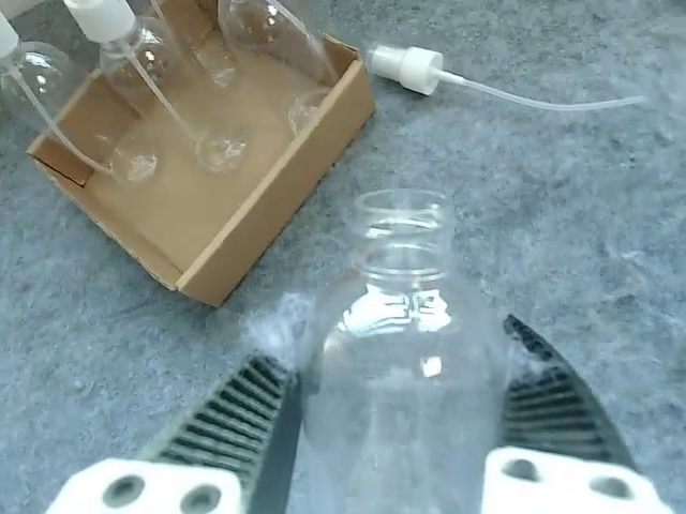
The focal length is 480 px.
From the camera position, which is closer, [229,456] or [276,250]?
[229,456]

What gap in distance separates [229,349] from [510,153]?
0.183 m

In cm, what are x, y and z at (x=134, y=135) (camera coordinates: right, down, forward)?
(-13.9, -8.1, 32.6)

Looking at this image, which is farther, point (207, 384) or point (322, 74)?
point (322, 74)

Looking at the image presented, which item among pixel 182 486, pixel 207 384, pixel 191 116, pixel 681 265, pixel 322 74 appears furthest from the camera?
pixel 191 116

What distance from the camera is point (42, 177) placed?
0.343m

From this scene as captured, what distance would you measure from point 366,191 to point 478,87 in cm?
8.6

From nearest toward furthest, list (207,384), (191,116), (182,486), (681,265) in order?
(182,486)
(681,265)
(207,384)
(191,116)

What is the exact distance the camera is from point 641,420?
201 millimetres

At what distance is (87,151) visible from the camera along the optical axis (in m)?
0.307

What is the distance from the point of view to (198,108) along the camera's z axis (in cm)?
32.2

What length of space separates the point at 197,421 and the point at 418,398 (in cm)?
4.6

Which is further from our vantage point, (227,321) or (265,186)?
(227,321)

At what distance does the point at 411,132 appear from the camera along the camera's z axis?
0.276 metres

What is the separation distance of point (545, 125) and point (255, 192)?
0.155 meters

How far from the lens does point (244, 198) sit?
0.290 meters

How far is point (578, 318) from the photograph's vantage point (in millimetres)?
221

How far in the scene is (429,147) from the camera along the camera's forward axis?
0.887ft

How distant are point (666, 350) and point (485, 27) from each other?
0.653 feet

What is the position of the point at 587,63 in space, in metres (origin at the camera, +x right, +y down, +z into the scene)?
(0.132, -0.103, 0.261)

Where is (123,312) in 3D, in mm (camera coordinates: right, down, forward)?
(-130, 33, 288)

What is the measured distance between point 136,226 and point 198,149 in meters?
0.062

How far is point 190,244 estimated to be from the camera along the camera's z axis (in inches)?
11.37
